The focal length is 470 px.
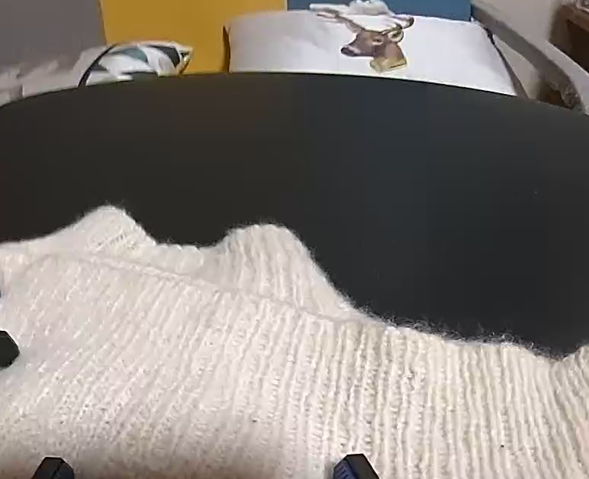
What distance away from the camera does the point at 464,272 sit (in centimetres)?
21.3

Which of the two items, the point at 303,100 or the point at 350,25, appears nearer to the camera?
the point at 303,100

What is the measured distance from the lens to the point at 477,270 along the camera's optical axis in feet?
0.70

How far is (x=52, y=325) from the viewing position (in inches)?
5.83

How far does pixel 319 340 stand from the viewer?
0.15 m

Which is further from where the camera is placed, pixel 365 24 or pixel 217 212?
pixel 365 24

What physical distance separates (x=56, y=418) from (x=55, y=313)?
0.05m

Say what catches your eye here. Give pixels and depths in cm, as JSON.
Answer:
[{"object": "dark round worktop", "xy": [359, 162], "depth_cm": 28.7}, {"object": "deer-print cushion", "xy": [368, 37], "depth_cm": 73.0}, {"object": "white knitted sweater", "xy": [283, 383], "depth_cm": 13.3}]

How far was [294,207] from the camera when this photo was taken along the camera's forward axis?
0.25 m

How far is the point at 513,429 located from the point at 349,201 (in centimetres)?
15.6

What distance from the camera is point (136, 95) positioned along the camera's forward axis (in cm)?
39.7

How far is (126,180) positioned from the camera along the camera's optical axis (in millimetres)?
277

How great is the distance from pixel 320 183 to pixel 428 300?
0.10 metres

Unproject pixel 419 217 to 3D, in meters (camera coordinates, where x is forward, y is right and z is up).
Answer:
(0.244, 0.066, 0.014)

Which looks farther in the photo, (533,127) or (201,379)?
(533,127)

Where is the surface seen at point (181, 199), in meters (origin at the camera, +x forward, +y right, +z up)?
(0.257, -0.062, 0.024)

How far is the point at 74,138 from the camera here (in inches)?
13.18

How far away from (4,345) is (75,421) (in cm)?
3.8
